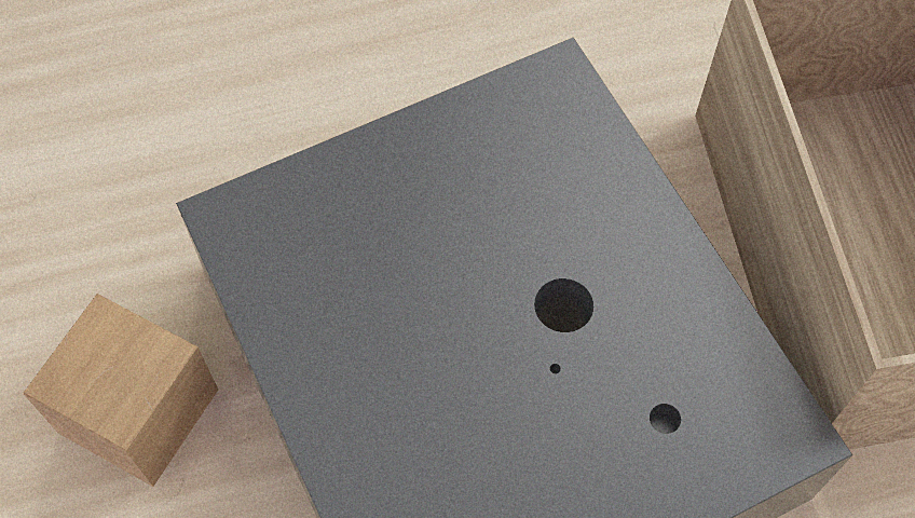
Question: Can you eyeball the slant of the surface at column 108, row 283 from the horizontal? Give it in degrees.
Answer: 0

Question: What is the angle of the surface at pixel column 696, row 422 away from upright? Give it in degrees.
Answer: 90

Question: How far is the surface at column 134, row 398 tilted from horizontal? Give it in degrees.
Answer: 0

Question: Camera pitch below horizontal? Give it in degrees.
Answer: 63

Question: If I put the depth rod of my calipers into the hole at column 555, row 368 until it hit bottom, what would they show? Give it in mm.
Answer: 6

